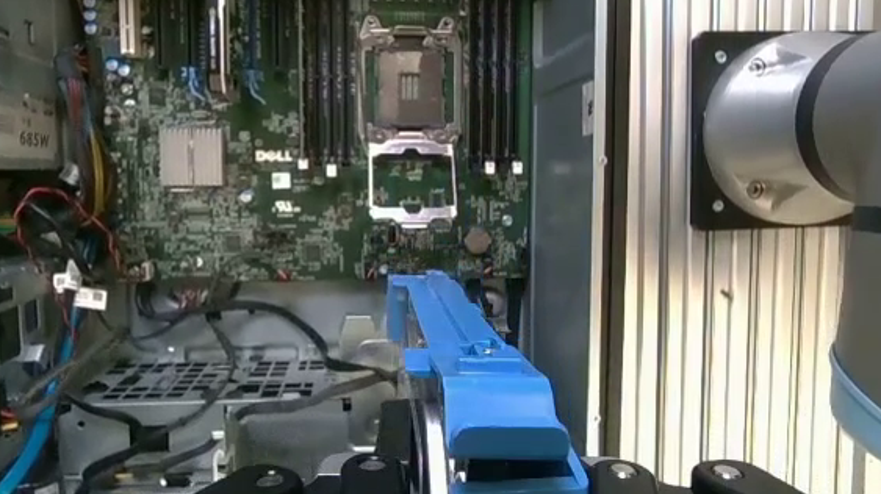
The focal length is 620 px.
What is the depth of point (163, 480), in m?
0.374
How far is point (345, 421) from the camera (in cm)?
39.6
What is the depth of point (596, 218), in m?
0.328
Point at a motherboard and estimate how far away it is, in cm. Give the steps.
Position in the image: (309, 44)
Endpoints: (102, 73), (531, 73)
Span in pixels = 531 - 102 = 429 px
Physical span ≈ 31.3 cm
Distance from the camera = focal length · physical span / span in pixels = 620 · 31.3 / 429 = 45.2 cm
